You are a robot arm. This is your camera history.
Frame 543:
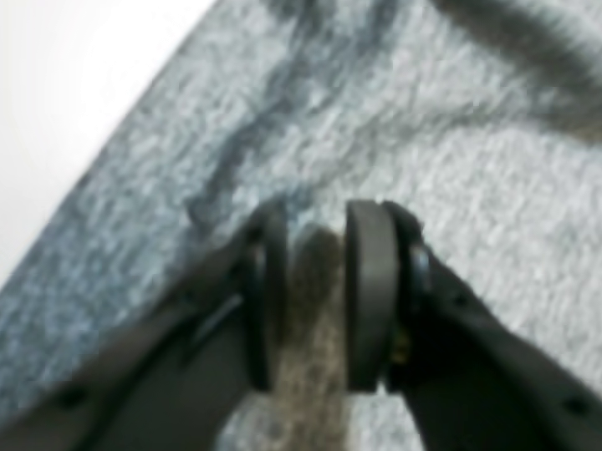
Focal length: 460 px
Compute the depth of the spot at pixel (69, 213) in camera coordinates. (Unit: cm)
11.2 centimeters.
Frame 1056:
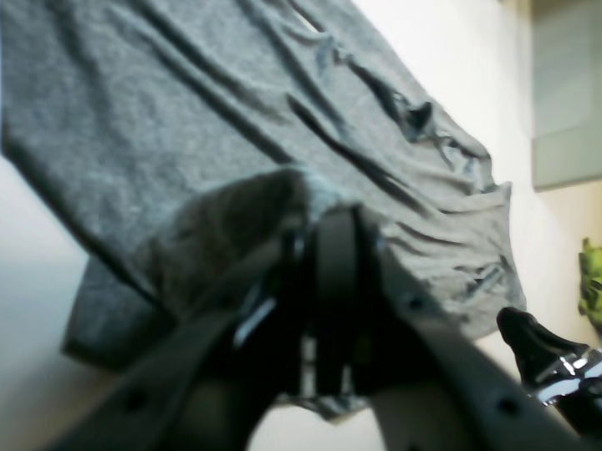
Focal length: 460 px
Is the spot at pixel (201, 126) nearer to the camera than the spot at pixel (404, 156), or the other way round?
The spot at pixel (201, 126).
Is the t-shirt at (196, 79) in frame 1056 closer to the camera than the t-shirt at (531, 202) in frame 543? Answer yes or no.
No.
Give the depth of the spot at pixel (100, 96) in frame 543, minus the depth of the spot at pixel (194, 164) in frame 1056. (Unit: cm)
-20.0 centimeters.
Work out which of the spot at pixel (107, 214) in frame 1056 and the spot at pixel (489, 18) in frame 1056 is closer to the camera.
The spot at pixel (107, 214) in frame 1056.
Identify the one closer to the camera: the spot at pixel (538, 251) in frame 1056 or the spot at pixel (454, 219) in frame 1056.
The spot at pixel (454, 219) in frame 1056.
